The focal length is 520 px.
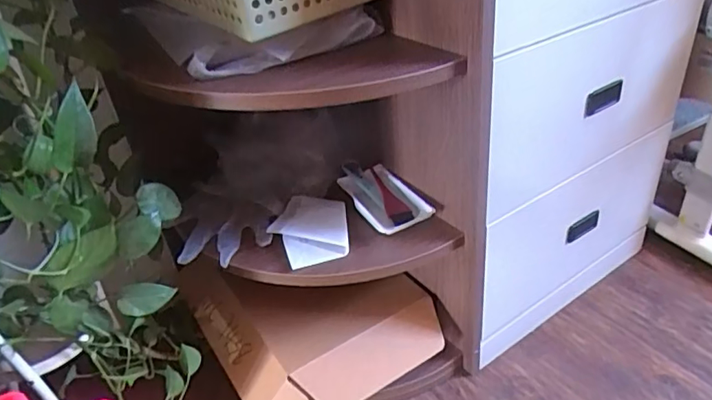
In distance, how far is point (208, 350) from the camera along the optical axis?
895 millimetres

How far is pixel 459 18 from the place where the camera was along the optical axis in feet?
2.092

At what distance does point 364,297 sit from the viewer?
0.854m

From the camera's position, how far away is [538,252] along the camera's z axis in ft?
2.718

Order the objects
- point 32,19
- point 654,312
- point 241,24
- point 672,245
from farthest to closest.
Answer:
1. point 672,245
2. point 654,312
3. point 32,19
4. point 241,24

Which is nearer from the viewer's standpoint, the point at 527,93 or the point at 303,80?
the point at 303,80

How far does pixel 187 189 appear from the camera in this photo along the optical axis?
845 mm

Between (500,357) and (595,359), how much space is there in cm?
15.7

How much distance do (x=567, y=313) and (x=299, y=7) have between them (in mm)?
728

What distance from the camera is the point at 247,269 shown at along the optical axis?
694mm

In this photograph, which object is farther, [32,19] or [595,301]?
[595,301]

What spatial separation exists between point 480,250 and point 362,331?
0.219 metres

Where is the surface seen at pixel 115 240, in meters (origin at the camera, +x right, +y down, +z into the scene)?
(-0.261, 0.045, 0.586)

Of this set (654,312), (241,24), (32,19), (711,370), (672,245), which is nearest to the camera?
(241,24)

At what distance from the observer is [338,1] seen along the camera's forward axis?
0.623m

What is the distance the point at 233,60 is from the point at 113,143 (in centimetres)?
28.6

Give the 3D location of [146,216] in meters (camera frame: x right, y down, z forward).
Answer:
(-0.231, 0.019, 0.591)

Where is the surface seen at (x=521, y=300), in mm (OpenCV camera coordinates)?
(277, 167, 862)

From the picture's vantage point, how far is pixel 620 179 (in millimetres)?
862

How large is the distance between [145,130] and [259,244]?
1.030 ft

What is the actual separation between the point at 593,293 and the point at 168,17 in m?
0.862

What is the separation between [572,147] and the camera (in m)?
0.760
